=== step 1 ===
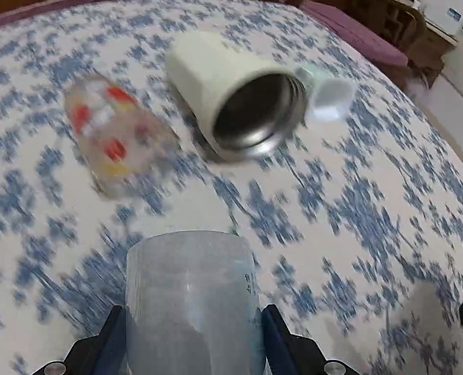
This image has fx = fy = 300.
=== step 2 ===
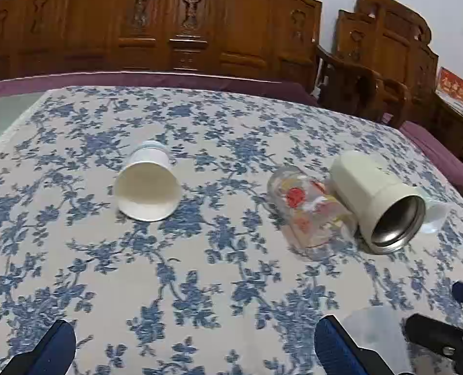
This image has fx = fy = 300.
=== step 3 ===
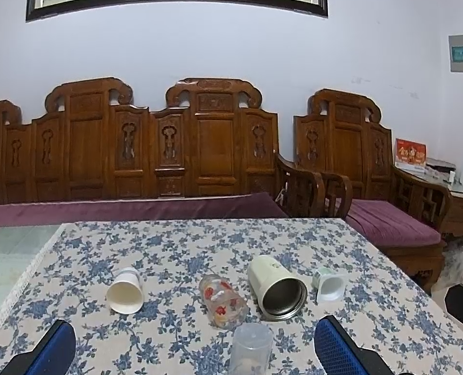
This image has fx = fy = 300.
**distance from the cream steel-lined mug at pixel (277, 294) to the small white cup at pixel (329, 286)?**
12.2 cm.

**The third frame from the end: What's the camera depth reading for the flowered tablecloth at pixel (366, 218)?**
26.3 cm.

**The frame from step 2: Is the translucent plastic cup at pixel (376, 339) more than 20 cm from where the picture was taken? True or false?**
True.

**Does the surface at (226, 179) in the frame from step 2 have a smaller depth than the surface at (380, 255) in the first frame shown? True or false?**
False.

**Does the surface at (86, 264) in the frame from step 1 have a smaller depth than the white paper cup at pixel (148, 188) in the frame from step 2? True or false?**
True.

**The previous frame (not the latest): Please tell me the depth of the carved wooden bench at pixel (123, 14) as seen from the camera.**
111.8 cm.

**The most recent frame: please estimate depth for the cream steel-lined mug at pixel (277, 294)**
54.2 cm.

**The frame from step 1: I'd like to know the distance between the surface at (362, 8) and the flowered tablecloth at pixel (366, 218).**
146.9 cm.

